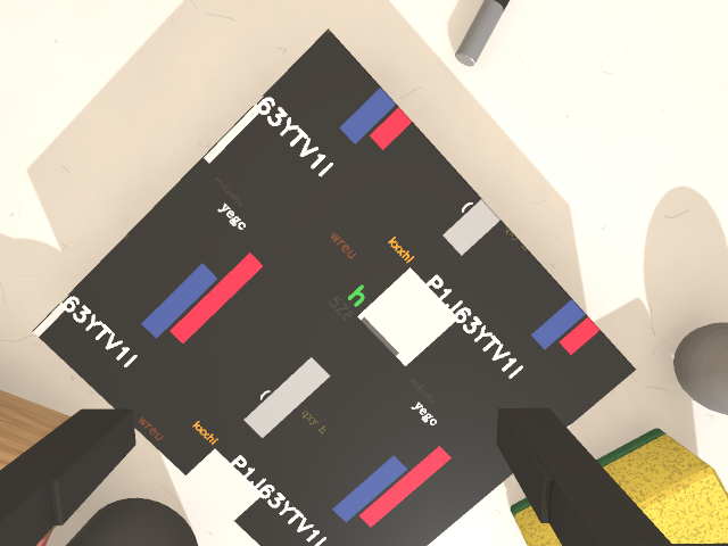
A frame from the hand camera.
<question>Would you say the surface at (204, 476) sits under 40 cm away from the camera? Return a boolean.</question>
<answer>true</answer>
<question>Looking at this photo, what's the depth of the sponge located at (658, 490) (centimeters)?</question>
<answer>20.1 cm or so.</answer>
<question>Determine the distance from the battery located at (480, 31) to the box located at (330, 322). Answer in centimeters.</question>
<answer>Best guess: 14.7 cm.</answer>
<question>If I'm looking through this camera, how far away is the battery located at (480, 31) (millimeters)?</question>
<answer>Roughly 200 mm from the viewpoint.</answer>
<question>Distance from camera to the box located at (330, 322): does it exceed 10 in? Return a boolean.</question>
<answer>false</answer>
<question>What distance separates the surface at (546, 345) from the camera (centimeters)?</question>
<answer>Around 19.0 cm.</answer>
